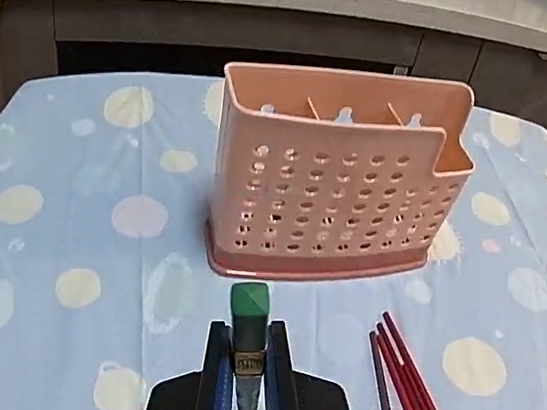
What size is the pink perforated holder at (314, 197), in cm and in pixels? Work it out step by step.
Real size ≈ 15.8 cm
Opposite edges: (333, 279), (351, 72)
Apparent size = √((351 − 333)² + (279 − 72)²) = 208 px
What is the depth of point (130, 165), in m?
0.470
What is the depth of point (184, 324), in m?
0.356
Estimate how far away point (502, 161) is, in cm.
56.6
